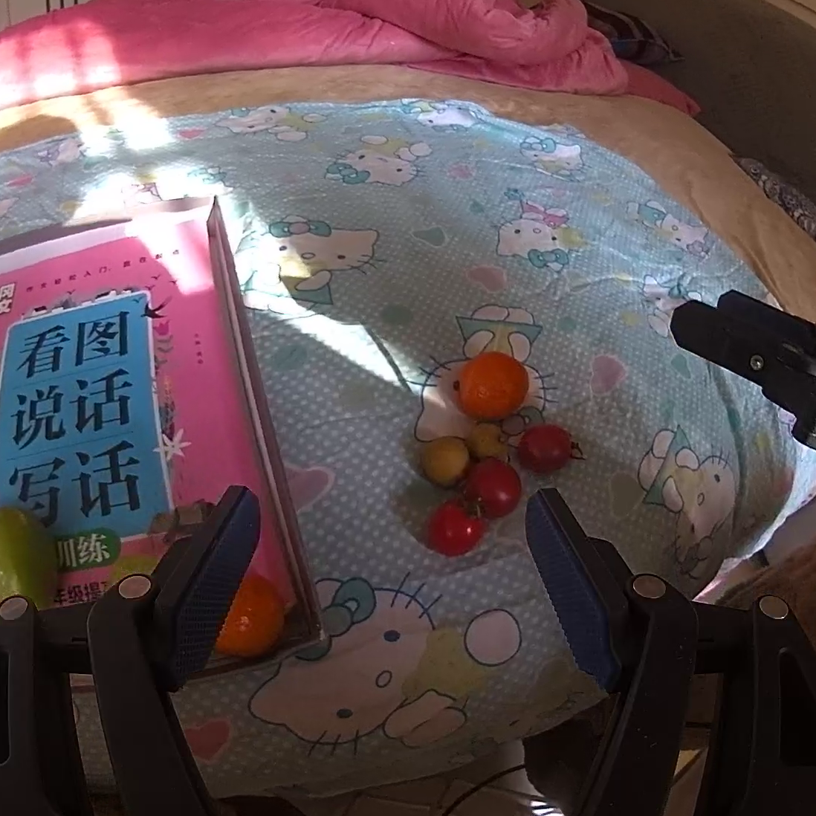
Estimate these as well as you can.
Which is more compact in actual size, the red tomato at (495, 487) or the orange at (495, 383)? The red tomato.
The red tomato at (495, 487) is the goal; which way does the green fruit at (20, 547) move relative to the camera: farther or closer? Farther.
Would the green fruit at (20, 547) have to shift to the right or to the left to be centred horizontally in the shot? Right.
If the robot picked up the orange at (495, 383) and set it down at the green fruit at (20, 547), would the object move farther from the camera or closer to the camera? Closer.
If you use the green fruit at (20, 547) as a reference, is the red tomato at (495, 487) on the left or the right in the photo? Right.
Which direction, right or left, would a robot push the orange at (495, 383) to get it to the green fruit at (20, 547)? Left.
